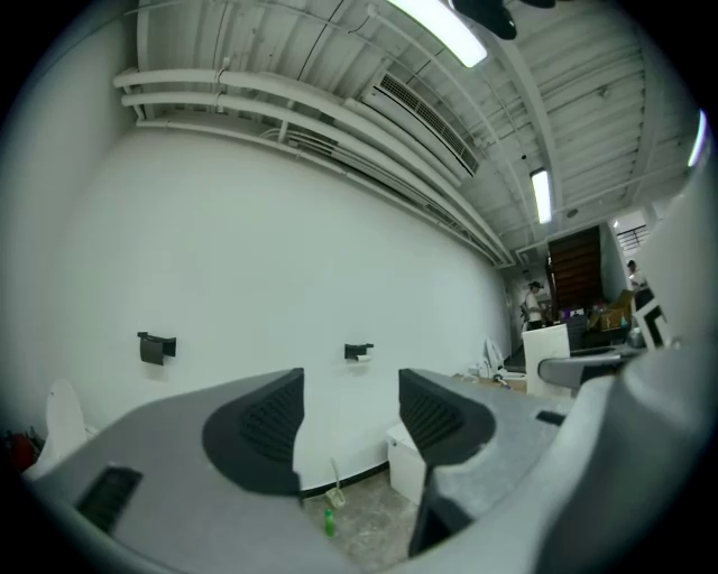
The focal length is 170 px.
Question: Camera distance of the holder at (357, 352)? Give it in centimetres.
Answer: 104.7 cm.

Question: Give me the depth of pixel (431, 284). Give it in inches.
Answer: 67.0 in.

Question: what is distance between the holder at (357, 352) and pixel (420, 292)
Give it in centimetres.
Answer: 87.9 cm.

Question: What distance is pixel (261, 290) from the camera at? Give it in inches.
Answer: 34.0 in.

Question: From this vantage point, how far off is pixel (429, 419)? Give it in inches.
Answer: 2.5 in.

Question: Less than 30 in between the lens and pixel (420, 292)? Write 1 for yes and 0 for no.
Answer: 0

